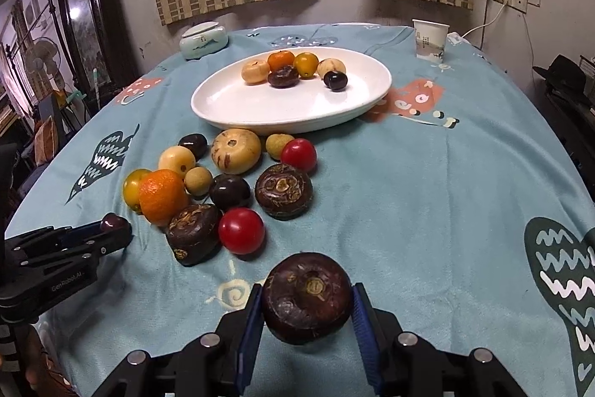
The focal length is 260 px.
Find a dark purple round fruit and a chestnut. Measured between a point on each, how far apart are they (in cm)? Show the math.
Dark purple round fruit: pixel (307, 296), depth ≈ 10.6 cm
Chestnut: pixel (284, 77), depth ≈ 30.9 cm
Difference across the image ≈ 23.1 cm
Depth difference = 30.9 − 10.6 = 20.3 cm
Total distance = √(difference across the image² + depth difference²) = √(23.1² + 20.3²) = 30.8 cm
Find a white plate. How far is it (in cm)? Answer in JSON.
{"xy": [223, 100], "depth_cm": 31.3}
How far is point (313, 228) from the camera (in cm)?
18.4
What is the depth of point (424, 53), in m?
0.375
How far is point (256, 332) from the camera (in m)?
0.093
